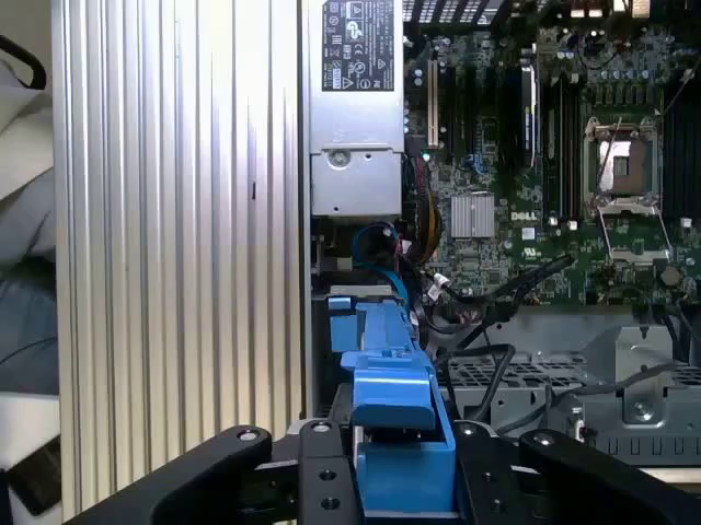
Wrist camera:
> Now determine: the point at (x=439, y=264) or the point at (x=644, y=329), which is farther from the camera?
the point at (x=439, y=264)
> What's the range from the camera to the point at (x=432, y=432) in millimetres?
114 mm
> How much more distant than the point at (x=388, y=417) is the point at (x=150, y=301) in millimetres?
362 mm
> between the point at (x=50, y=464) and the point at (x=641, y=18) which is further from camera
the point at (x=50, y=464)
